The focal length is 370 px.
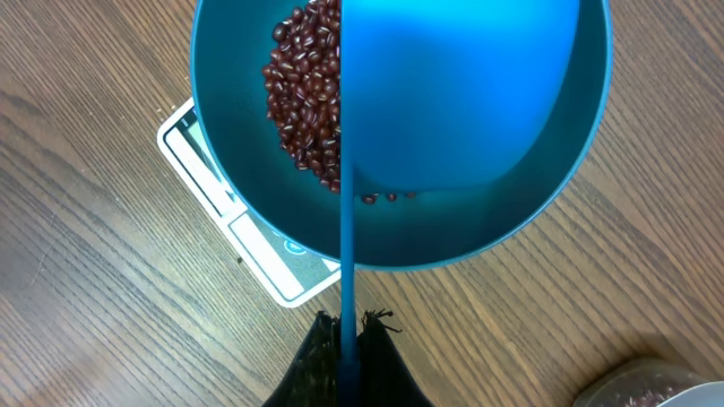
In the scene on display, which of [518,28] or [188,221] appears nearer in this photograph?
[518,28]

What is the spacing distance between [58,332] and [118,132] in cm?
16.4

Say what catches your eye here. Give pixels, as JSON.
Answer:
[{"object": "blue scoop", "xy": [346, 226]}]

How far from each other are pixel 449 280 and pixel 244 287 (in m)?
0.147

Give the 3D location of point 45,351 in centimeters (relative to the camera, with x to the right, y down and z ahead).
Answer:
(-24.4, 11.6, 28.3)

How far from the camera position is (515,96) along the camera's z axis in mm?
163

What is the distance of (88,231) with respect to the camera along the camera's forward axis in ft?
0.887

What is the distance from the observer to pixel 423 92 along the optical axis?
174mm

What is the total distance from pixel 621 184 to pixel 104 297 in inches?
14.86

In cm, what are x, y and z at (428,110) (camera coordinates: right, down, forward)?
(3.3, -4.4, 17.6)

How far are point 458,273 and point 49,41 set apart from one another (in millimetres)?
331

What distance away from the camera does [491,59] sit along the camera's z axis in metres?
0.163

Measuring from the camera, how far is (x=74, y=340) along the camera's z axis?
281 mm

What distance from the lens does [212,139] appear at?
0.153 m

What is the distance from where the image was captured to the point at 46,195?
270 mm

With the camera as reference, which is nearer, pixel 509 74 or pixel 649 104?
pixel 509 74

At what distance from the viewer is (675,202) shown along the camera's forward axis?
23.9 cm
